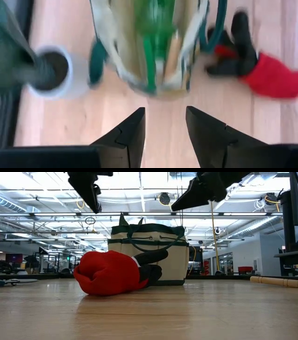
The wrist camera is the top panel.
Relative to my fingers, the white pot at column 70, row 84 is on my left.
The white pot at column 70, row 84 lies ahead of the gripper tips, along the gripper axis, by 146 mm.
